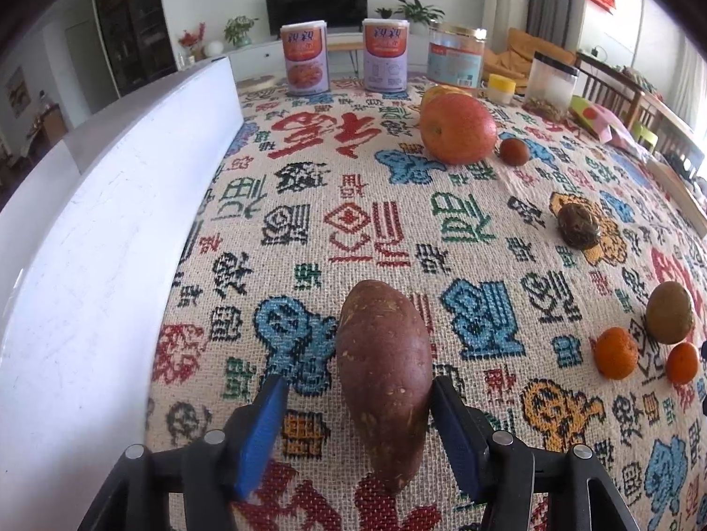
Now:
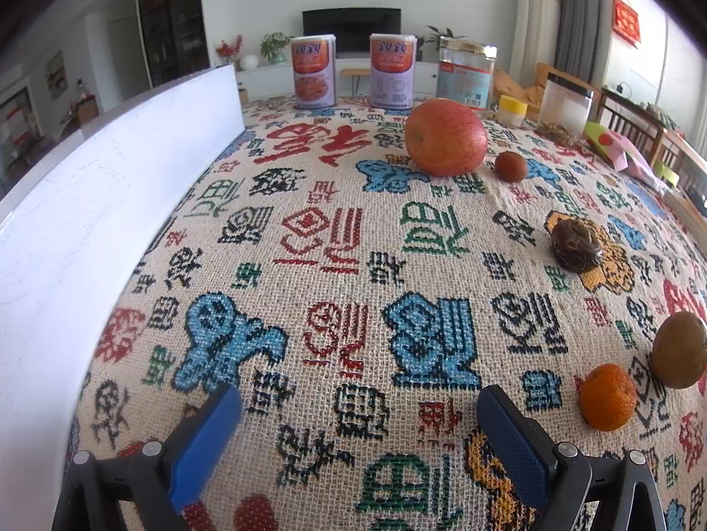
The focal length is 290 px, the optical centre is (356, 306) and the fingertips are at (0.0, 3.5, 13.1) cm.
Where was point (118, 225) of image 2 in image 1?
[152, 238]
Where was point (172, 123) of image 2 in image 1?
[185, 124]
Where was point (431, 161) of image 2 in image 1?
[449, 152]
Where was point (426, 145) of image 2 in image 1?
[445, 138]
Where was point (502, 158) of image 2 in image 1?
[507, 144]
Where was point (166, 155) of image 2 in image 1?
[184, 158]
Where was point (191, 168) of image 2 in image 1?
[206, 169]
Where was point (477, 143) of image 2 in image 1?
[490, 136]
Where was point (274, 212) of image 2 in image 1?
[312, 210]
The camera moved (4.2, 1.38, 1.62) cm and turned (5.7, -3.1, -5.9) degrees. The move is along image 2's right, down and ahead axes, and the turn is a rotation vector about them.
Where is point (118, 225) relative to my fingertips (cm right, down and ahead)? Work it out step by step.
Match in image 1: (152, 238)
Lens distortion: too large to triangulate
Depth by eye ≈ 13.7 cm
Right of the camera ≈ -15.6 cm
Down from the camera ≈ -5.3 cm
From the fingertips = (right, down, depth) - fingertips = (-15.6, -5.3, 13.7) - (0.0, 3.5, 13.1) = (-15.6, -8.8, 0.6) cm
Between the fingers? no
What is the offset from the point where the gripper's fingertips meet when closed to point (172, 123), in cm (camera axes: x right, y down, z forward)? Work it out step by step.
Match in image 1: (185, 124)
Lens distortion: too large to triangulate
Depth by eye ≈ 16.8 cm
Right of the camera ≈ -15.2 cm
Down from the camera ≈ -15.1 cm
From the fingertips = (right, down, depth) - fingertips = (-15.2, -15.1, 16.8) - (0.0, 3.5, 13.1) = (-15.2, -18.6, 3.7) cm
Between the fingers? no
